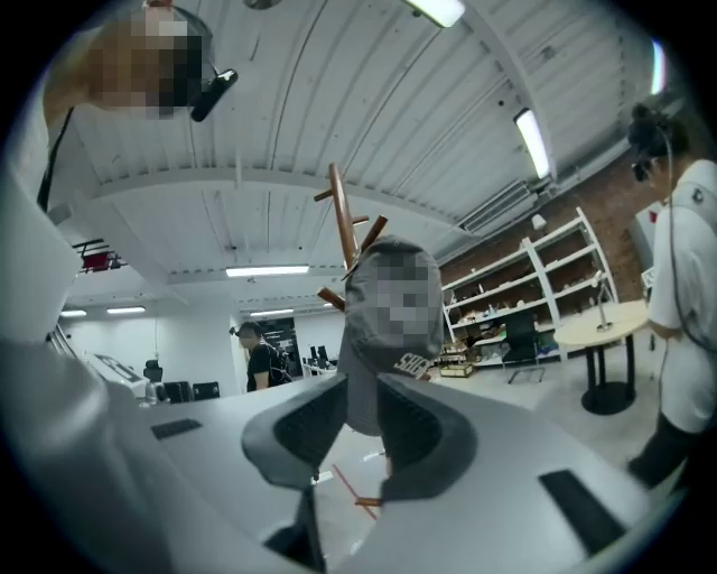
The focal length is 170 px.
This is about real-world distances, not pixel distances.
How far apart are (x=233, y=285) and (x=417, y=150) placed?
12.918 feet

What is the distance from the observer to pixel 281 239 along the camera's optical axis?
230.1 cm

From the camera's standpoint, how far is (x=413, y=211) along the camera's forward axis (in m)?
2.11

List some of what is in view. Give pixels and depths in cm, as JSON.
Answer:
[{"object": "cap", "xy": [388, 336], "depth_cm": 17.0}]

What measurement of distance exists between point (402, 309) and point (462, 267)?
3.94 m

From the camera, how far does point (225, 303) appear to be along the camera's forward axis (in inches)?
134.85

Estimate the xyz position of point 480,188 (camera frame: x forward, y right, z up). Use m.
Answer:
(2.009, 1.789, 1.475)

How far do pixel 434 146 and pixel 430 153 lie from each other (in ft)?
0.27

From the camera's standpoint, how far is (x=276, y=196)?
5.244ft

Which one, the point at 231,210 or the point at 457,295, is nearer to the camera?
the point at 231,210

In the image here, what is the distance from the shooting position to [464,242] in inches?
133.80

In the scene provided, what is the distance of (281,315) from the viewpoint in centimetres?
458.3

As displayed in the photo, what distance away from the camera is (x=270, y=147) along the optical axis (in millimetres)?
1088

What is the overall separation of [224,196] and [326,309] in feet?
12.42

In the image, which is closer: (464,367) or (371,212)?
(371,212)

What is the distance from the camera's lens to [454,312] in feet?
11.26

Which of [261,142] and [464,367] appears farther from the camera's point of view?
[464,367]

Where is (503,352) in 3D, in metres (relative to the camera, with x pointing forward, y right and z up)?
(1.955, 2.101, -0.956)
